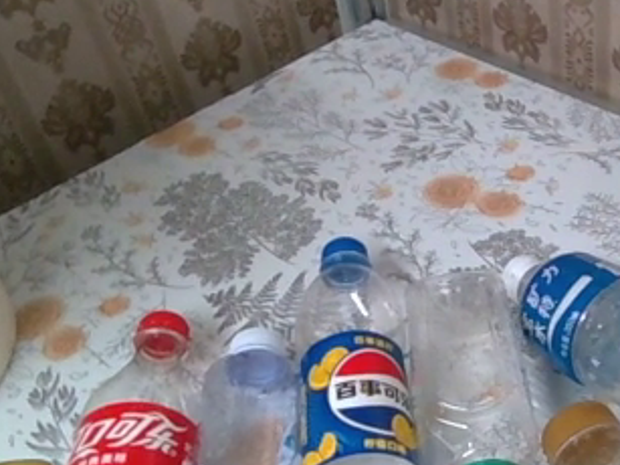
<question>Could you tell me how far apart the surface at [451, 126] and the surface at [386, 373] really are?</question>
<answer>307 millimetres</answer>
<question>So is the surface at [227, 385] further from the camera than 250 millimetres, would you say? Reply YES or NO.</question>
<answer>YES</answer>
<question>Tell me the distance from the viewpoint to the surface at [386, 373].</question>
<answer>401 millimetres</answer>
